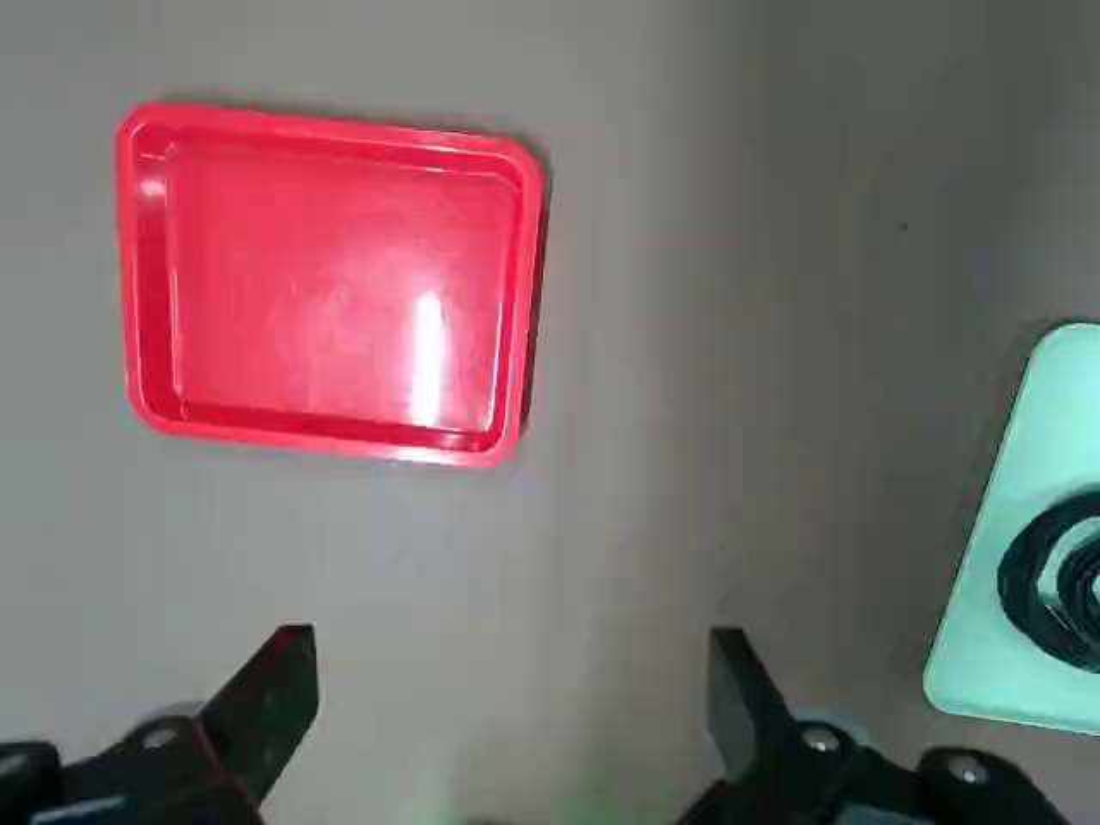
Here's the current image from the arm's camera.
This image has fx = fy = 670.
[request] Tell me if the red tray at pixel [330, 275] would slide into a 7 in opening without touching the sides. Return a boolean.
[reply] false
